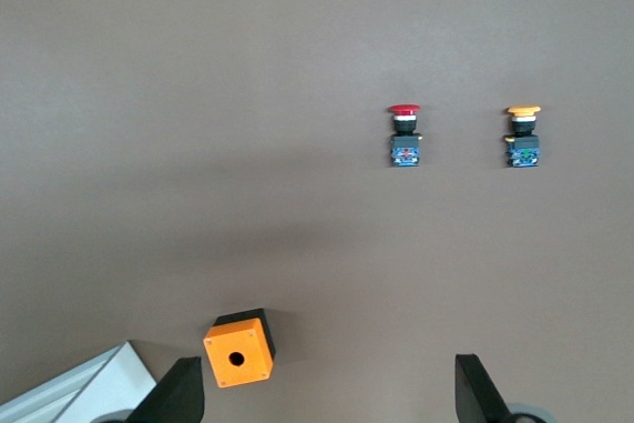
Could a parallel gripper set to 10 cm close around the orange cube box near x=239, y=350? Yes
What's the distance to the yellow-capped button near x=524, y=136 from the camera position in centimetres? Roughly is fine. 55
